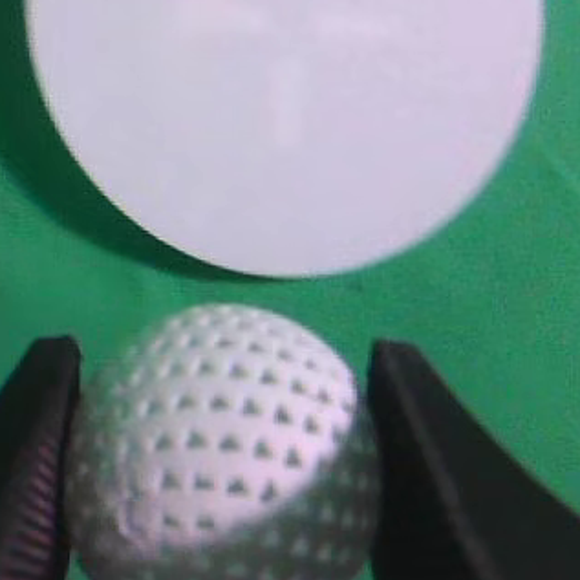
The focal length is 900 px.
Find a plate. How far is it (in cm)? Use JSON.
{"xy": [284, 15], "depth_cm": 21.6}
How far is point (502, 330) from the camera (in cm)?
22.8
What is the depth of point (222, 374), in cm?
9.9
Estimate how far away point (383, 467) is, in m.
0.101
